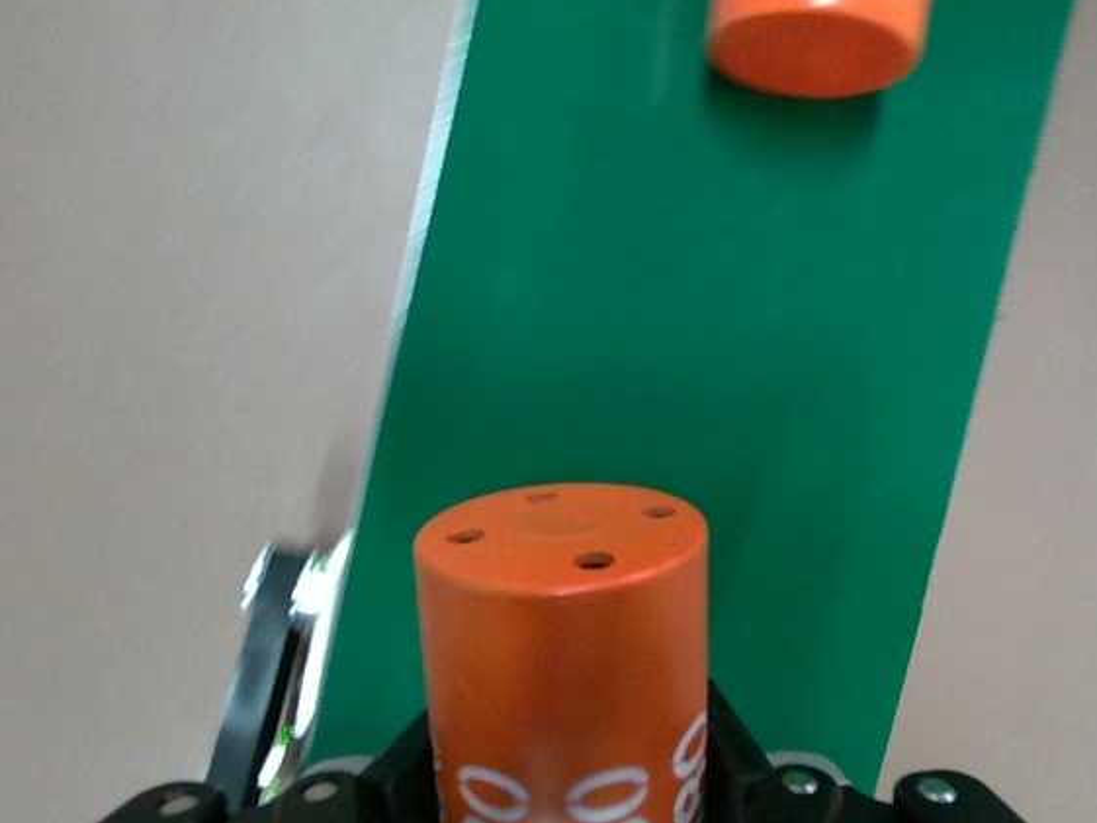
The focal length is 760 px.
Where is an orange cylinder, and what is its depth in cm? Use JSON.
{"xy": [564, 675], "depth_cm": 10.1}
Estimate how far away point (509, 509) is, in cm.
13.6
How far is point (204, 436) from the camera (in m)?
0.236
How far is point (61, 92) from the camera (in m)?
0.222
